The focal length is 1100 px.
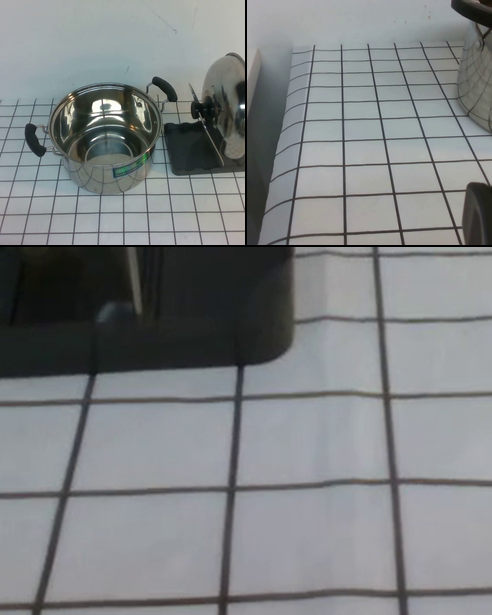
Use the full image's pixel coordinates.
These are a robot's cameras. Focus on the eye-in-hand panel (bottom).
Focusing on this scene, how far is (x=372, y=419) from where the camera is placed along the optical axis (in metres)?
0.348

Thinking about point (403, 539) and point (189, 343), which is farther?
point (189, 343)

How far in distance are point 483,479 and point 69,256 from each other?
18.4cm

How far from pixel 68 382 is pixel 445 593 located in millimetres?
146

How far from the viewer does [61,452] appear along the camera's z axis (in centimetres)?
34.8

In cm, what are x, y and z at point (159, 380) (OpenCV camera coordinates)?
(-2.9, -1.7, 36.8)

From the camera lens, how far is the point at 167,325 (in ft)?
1.185

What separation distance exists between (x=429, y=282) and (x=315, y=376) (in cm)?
6.6

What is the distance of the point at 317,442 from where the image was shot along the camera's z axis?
343mm

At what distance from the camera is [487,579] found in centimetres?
30.2

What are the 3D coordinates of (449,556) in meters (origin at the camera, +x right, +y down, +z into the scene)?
(0.057, 0.035, 0.308)

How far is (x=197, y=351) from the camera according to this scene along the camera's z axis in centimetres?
36.7

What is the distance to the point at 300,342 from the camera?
377 mm

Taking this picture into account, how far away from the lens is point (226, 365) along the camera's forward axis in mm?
370

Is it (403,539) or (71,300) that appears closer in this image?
(403,539)

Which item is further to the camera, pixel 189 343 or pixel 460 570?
pixel 189 343

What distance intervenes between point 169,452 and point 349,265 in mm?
111
